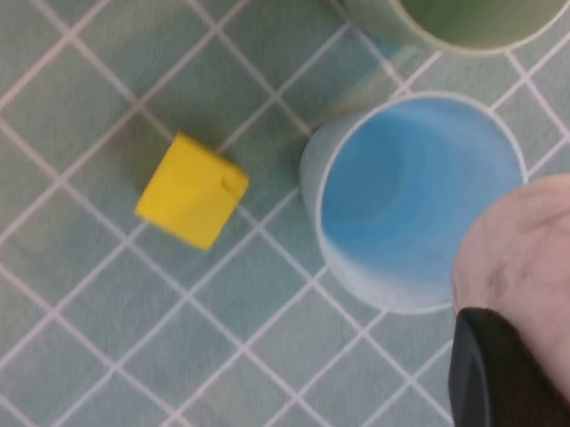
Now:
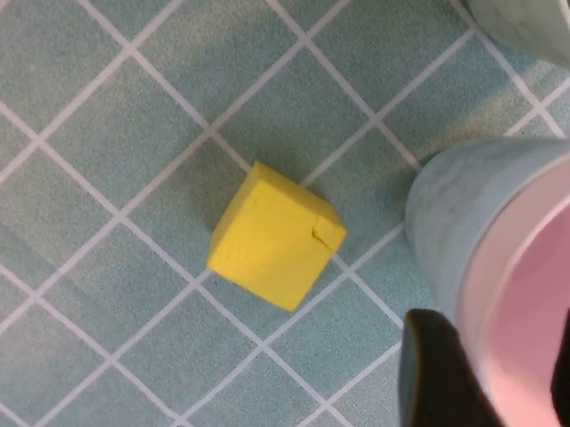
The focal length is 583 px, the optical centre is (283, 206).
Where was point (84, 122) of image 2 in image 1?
[29, 98]
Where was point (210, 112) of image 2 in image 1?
[138, 89]
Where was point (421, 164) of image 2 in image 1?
[312, 133]
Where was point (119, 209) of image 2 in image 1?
[60, 174]
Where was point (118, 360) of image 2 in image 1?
[60, 313]
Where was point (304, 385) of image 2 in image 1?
[226, 330]
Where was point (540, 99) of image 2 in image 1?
[404, 79]
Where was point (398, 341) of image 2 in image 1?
[302, 288]
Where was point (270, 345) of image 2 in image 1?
[193, 295]
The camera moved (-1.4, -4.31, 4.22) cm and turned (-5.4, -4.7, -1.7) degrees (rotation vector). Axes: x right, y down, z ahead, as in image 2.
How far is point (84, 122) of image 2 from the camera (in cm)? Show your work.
In image 1: (29, 98)
Lens distortion: small
With the camera's turn undone = (29, 98) rotated by (5.4, 4.7, 1.7) degrees = (83, 38)
Shift in y = 38 - 122 = -84 px
Pixels from centre = 38 - 206 = -168 px
Depth = (focal length · move down - pixels from centre · move ahead) / shift = (583 · (-4.31) - (-168) · 4.22) / (-84) = (-2512.73 - (-708.96)) / (-84) = -1803.77 / (-84) = 21.5 cm
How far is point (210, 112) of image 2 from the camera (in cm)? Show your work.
In image 1: (138, 89)
Lens distortion: small
With the camera's turn undone = (138, 89) rotated by (5.4, 4.7, 1.7) degrees = (189, 29)
Shift in y = 29 - 112 = -83 px
Pixels from centre = 29 - 206 = -177 px
Depth = (focal length · move down - pixels from centre · move ahead) / shift = (583 · (-4.31) - (-177) · 4.22) / (-83) = (-2512.73 - (-746.94)) / (-83) = -1765.79 / (-83) = 21.3 cm
